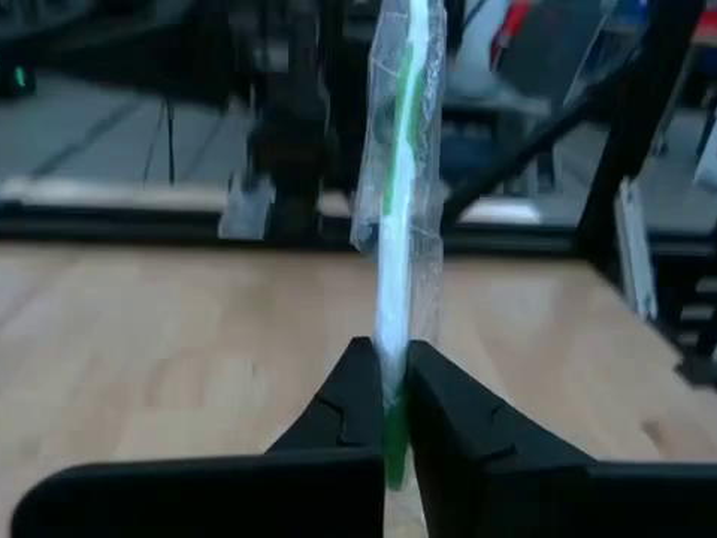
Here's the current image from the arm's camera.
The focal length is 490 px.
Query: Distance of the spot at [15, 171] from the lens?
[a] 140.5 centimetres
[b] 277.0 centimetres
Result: [b] 277.0 centimetres
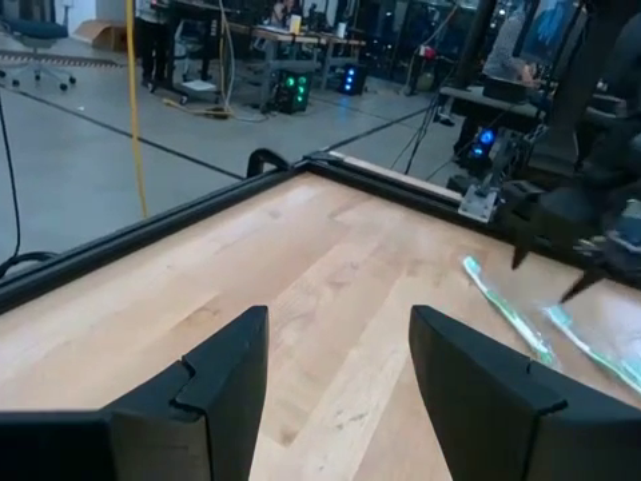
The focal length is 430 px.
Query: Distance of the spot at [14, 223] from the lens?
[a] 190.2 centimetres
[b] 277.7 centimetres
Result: [a] 190.2 centimetres
